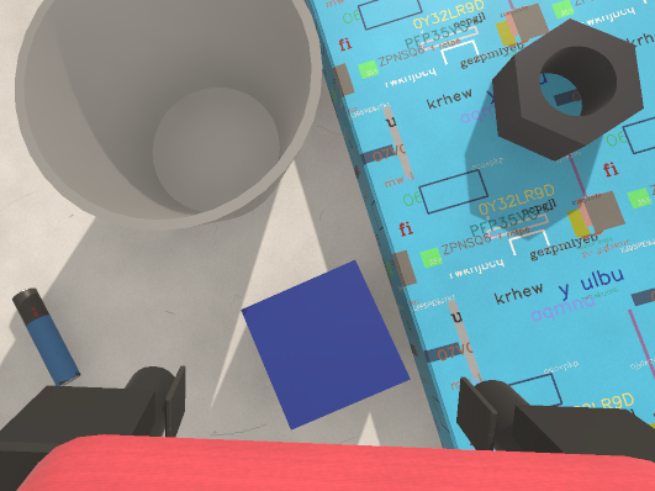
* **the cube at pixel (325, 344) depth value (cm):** 16.1
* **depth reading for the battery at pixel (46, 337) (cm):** 18.9
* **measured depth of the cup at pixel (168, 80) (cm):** 19.1
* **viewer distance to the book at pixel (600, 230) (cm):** 18.6
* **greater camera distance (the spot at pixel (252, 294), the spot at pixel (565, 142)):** spot at pixel (252, 294)
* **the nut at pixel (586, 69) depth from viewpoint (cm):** 18.0
